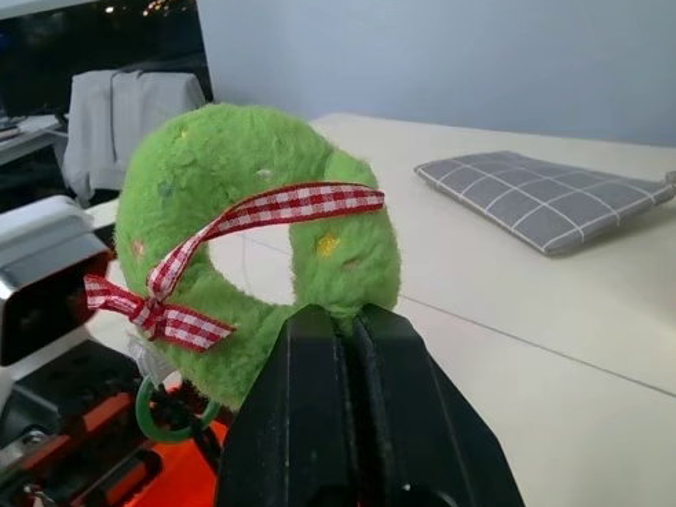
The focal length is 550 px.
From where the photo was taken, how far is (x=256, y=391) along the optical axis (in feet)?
0.237

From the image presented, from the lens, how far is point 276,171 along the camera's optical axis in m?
0.109

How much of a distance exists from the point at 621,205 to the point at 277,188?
434 mm

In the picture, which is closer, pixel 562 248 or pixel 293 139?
pixel 293 139

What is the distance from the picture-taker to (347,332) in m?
0.096

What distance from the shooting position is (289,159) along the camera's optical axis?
11.0cm

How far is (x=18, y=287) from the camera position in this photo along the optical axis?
0.159 m

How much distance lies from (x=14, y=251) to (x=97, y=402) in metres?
0.056

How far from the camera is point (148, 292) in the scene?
10.4cm

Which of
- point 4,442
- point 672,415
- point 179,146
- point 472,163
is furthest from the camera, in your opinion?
point 472,163

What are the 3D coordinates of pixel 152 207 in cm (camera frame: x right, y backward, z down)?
(-3.7, -10.6, -0.9)

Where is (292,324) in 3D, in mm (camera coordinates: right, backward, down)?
(-7, -88, 12)

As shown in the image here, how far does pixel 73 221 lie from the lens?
18.2 cm

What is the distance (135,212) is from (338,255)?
0.042 m

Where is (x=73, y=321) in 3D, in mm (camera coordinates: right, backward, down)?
(-97, -192, 25)

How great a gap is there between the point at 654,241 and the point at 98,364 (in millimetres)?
405

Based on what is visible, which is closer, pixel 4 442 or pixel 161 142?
pixel 161 142

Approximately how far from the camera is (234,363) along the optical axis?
10.1cm

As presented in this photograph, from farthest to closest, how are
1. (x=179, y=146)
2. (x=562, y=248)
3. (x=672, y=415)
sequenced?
(x=562, y=248), (x=672, y=415), (x=179, y=146)

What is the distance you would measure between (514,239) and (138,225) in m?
0.405

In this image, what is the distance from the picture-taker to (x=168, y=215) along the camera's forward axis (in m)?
0.106

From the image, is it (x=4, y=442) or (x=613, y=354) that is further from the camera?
(x=613, y=354)
